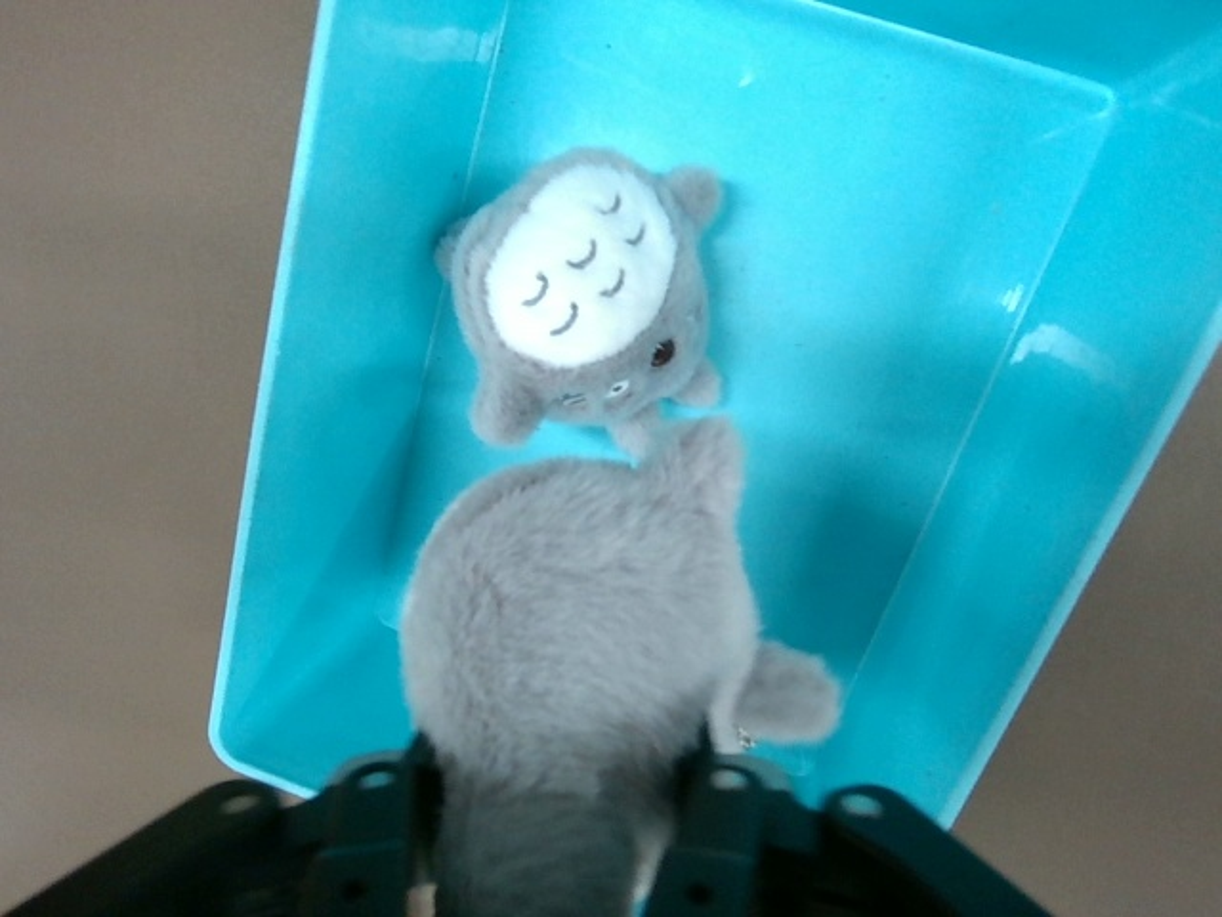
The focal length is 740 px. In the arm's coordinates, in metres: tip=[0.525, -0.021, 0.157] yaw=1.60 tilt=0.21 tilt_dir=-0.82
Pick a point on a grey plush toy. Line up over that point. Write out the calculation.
Grey plush toy: pixel (575, 276)
Going straight down, the gripper lands at: (653, 526)
Error right in the picture ≈ -0.015 m
Error up in the picture ≈ 0.103 m
Picture right, in the arm's axes = (cos(yaw), sin(yaw)) = (cos(1.60), sin(1.60)) = (-0.029, 1.000)
Picture up, in the arm's axes = (-sin(yaw), cos(yaw)) = (-1.000, -0.029)
Move = error right × picture right + error up × picture up = -0.015 × (-0.029, 1.000) + 0.103 × (-1.000, -0.029) = (-0.103, -0.018) m
Goal = tip + move = (0.525, -0.021) + (-0.103, -0.018) = (0.422, -0.039) m
Length of the move = √((-0.103)² + (-0.018)²) = 0.105 m
Lined up already (within 0.02 m)? 0.105 ≥ 0.02, so no
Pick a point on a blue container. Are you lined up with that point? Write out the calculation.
Blue container: pixel (965, 258)
Going straight down, the gripper lands at: (653, 526)
Error right in the picture ≈ 0.117 m
Error up in the picture ≈ 0.109 m
Picture right, in the arm's axes = (cos(yaw), sin(yaw)) = (cos(1.60), sin(1.60)) = (-0.029, 1.000)
Picture up, in the arm's axes = (-sin(yaw), cos(yaw)) = (-1.000, -0.029)
Move = error right × picture right + error up × picture up = 0.117 × (-0.029, 1.000) + 0.109 × (-1.000, -0.029) = (-0.112, 0.114) m
Goal = tip + move = (0.525, -0.021) + (-0.112, 0.114) = (0.413, 0.093) m
Length of the move = √((-0.112)² + 0.114²) = 0.160 m
Lined up (within 0.02 m)? 0.160 ≥ 0.02, so no
